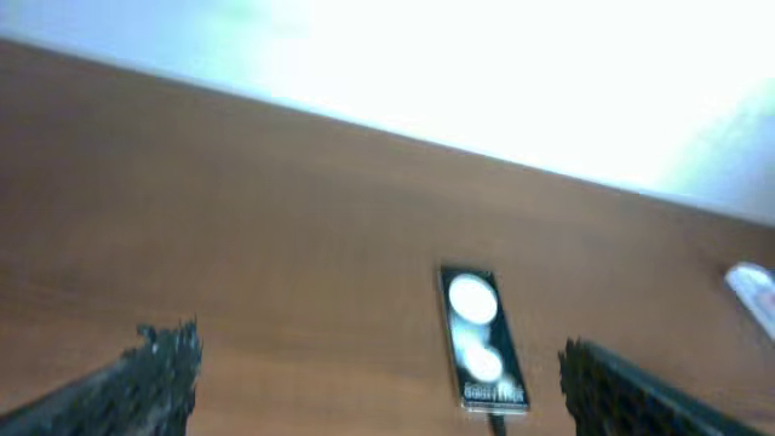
The phone at pixel x=482, y=342: left or right of the hand?

right

Give the along-axis distance from the fingertip plane to the phone at pixel x=482, y=342. (Unit: mm)

233 mm

